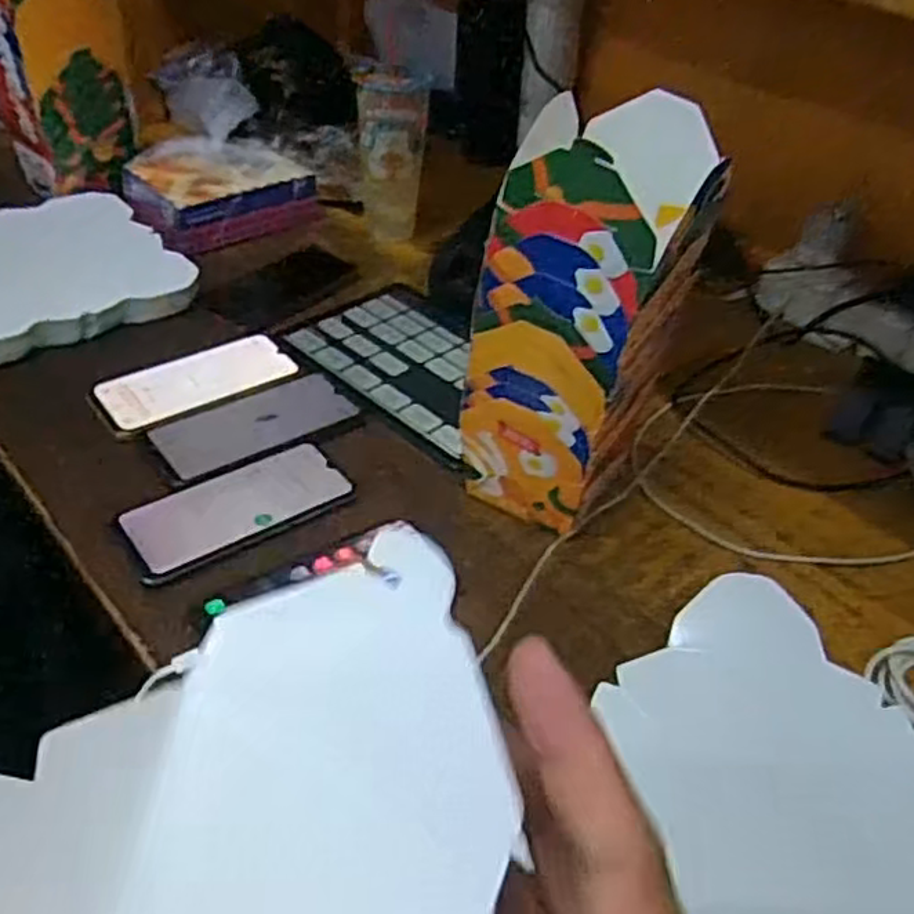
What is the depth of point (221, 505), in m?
0.642
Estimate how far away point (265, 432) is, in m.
0.716
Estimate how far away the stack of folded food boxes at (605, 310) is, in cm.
58.9
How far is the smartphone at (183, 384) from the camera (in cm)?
76.1
